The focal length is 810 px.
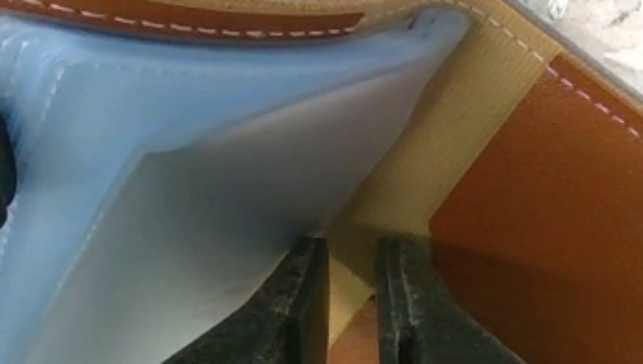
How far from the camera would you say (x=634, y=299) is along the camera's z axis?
0.413ft

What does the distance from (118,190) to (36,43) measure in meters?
0.024

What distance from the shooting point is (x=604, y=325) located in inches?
5.12

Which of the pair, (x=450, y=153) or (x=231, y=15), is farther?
(x=450, y=153)

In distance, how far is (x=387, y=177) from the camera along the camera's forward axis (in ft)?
0.453

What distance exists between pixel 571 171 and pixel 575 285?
2.0cm

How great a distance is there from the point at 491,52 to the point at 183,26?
4.9 cm

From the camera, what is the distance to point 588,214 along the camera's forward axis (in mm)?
125

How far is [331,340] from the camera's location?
157 mm

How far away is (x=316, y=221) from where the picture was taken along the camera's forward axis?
139 mm

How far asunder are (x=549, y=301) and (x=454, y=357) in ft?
0.166

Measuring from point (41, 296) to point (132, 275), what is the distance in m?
0.013

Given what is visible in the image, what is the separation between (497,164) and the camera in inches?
5.06

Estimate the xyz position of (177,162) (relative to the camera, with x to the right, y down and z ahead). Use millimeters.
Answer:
(-19, -3, 109)

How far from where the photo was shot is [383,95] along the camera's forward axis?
121mm

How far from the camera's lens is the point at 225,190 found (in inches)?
4.67

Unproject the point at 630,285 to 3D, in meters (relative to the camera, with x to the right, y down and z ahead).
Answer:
(0.050, 0.016, 0.125)

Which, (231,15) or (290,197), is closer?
(231,15)

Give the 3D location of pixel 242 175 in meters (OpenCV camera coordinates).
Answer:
(-0.011, -0.001, 0.118)
